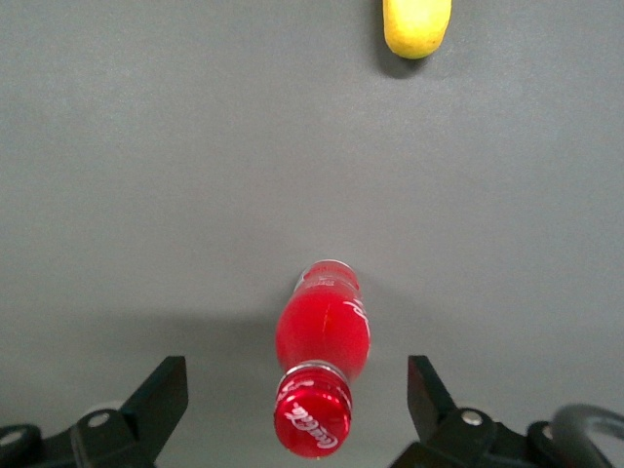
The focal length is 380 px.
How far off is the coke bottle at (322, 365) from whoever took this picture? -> 5.6 inches
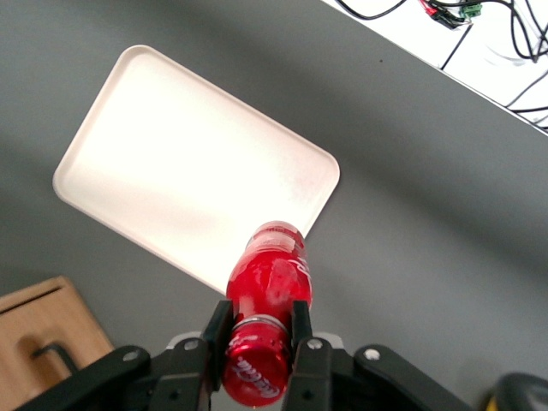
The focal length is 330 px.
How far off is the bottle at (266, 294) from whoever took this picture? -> 6.2 inches
